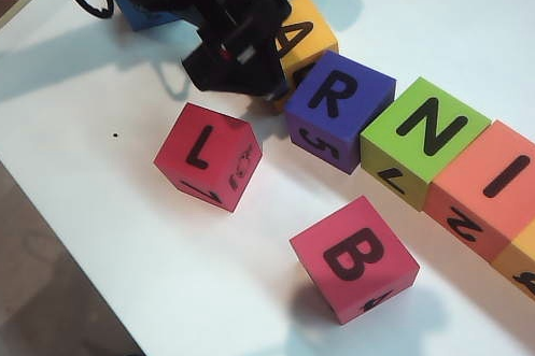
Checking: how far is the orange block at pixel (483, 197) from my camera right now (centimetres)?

26.4 centimetres

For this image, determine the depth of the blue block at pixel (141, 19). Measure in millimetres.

435 millimetres

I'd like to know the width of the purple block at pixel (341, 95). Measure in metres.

0.051 metres

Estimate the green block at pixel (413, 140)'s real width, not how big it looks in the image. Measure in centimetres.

6.6 centimetres

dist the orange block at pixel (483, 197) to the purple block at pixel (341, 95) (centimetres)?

10.1 centimetres

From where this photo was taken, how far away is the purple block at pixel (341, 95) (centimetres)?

30.9 centimetres

